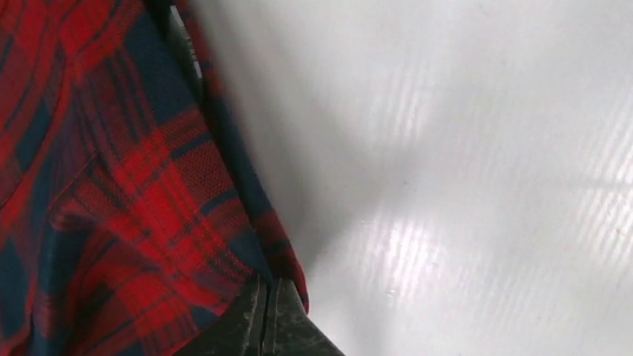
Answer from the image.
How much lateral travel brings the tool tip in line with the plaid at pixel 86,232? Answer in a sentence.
The sideways correction needed to align the end effector with the plaid at pixel 86,232 is 9.2cm to the left.
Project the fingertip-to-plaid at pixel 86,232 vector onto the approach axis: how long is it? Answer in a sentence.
Along where the gripper points, the separation between its tips and the plaid at pixel 86,232 is 5.9cm.
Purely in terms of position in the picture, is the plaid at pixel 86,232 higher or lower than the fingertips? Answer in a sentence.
The plaid at pixel 86,232 is higher in the picture.
